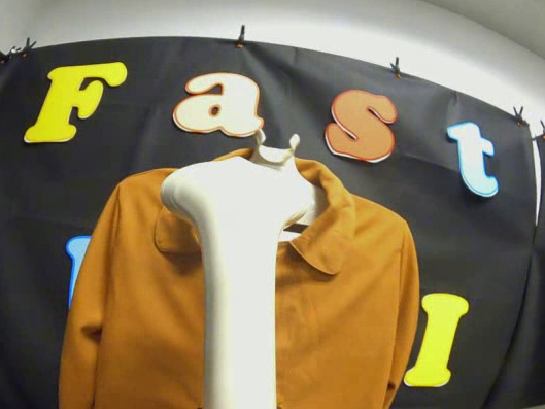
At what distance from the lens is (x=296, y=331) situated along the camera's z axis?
35.3 cm

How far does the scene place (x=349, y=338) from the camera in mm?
355

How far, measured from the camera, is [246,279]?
124 millimetres

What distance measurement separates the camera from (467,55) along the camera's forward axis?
113.2cm

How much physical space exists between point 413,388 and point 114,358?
2.704 ft

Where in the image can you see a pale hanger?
(273, 156)

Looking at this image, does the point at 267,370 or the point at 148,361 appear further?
the point at 148,361

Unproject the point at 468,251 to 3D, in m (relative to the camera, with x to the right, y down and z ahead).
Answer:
(0.579, 0.130, 0.867)

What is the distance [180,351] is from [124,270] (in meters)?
0.128

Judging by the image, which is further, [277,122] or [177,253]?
[277,122]

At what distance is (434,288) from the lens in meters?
0.831

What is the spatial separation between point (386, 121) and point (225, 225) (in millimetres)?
937

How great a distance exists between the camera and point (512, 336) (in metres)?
0.817

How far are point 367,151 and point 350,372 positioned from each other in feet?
2.344

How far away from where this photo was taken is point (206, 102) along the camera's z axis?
90.1cm

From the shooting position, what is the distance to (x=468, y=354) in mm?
790

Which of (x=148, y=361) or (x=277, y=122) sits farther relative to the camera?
(x=277, y=122)

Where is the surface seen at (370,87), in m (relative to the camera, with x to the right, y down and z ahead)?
(0.309, -0.436, 0.981)
